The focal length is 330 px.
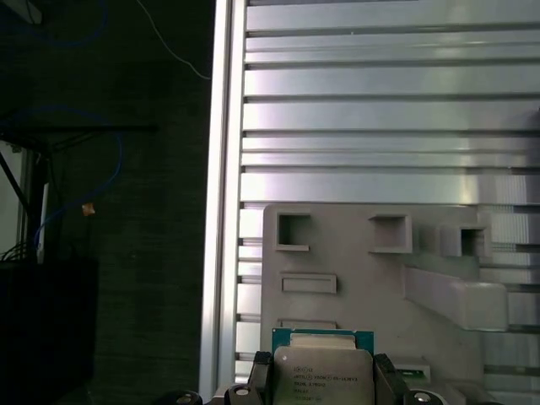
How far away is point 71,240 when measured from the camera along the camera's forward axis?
1.261m

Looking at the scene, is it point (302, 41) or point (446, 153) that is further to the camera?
point (302, 41)

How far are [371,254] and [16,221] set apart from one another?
126.9 cm

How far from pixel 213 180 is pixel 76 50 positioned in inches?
53.25

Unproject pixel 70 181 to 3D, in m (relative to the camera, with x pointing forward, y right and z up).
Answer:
(1.284, -0.776, 0.096)

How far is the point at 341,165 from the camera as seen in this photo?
1.181 feet

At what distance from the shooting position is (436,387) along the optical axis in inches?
12.55

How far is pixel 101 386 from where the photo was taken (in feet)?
3.884

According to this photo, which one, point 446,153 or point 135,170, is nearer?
point 446,153

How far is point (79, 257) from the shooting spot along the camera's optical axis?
49.20 inches

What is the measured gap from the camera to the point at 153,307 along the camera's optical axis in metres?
1.203

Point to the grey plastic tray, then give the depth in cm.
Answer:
(363, 270), 33.9 cm

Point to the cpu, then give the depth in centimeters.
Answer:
(322, 375), 12.8 centimeters

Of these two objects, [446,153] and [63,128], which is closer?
[446,153]

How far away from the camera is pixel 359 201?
35.3cm

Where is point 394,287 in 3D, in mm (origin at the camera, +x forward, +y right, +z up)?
(335, 125, -81)

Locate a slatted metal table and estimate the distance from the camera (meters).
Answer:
(380,127), 0.359 meters

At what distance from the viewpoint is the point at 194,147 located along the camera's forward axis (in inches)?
49.17

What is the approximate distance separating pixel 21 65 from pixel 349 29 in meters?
1.527

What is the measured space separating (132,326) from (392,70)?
1.203 metres
